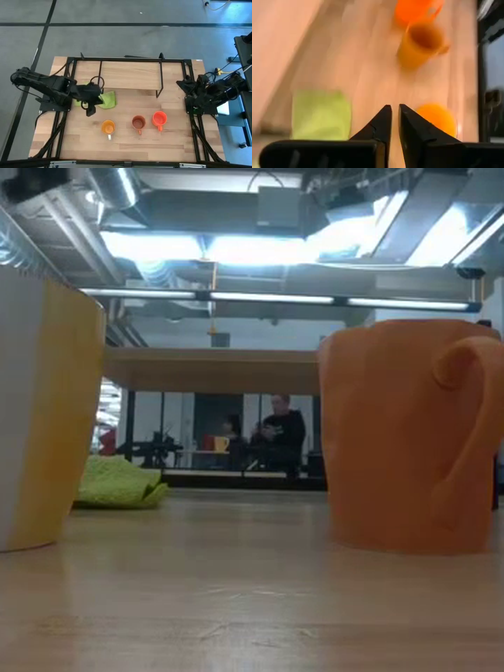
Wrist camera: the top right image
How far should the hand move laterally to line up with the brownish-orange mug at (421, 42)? right by 9.4cm
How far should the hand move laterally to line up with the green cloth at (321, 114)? left by 12.3cm
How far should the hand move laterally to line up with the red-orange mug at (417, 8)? right by 8.2cm
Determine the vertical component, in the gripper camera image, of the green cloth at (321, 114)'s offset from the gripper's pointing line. down by 9.3cm
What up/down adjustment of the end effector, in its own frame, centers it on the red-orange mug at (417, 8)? up by 10.8cm
